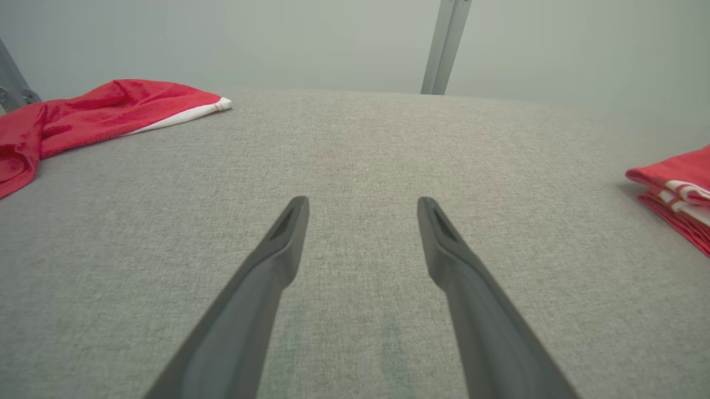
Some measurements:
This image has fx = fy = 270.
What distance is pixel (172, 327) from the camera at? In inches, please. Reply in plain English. Pixel (172, 327) sits about 5.1 inches away.
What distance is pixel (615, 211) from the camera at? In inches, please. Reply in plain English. Pixel (615, 211) sits about 8.2 inches away.
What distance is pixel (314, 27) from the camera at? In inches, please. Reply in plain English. Pixel (314, 27) sits about 20.3 inches away.
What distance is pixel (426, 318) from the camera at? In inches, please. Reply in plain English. Pixel (426, 318) sits about 5.6 inches away.
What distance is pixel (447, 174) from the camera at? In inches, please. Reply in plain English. Pixel (447, 174) sits about 8.9 inches away.
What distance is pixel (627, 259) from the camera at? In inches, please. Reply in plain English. Pixel (627, 259) sits about 6.9 inches away.
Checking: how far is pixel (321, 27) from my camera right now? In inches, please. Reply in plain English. Somewhere near 20.3 inches.
